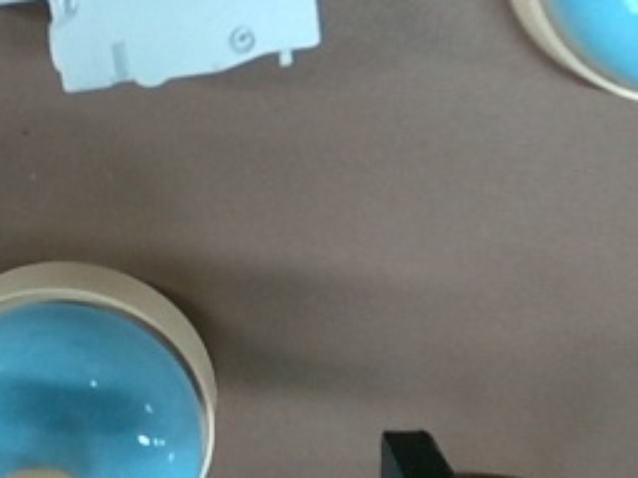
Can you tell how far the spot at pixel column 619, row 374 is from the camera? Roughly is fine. 22 cm
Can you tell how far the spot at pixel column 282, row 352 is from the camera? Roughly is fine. 21 cm
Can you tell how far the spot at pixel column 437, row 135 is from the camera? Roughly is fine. 20 cm
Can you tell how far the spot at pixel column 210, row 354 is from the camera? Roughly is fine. 21 cm
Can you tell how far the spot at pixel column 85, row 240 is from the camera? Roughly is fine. 20 cm
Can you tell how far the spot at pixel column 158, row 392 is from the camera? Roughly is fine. 19 cm
